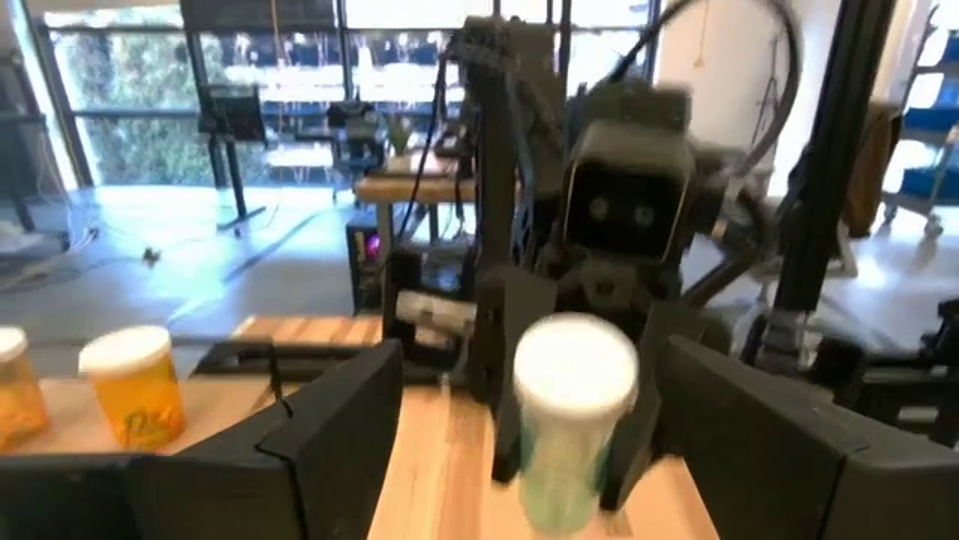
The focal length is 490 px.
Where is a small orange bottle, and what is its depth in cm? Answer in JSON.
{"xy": [24, 420], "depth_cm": 30.4}
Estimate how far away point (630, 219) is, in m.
0.196
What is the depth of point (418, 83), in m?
3.770
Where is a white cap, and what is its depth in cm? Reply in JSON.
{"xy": [577, 359], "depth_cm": 10.6}
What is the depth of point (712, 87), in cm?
415.8
